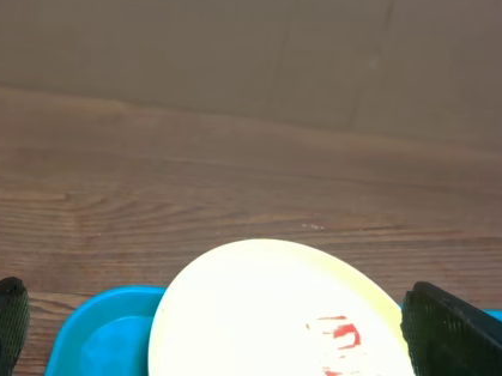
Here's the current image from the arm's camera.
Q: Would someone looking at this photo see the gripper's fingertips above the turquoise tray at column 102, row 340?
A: yes
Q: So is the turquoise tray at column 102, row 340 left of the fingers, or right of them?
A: left
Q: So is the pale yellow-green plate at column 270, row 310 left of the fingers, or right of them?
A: right
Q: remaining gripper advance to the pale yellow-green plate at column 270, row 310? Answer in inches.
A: 5.3
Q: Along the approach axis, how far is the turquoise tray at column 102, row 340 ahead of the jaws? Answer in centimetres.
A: 10.7
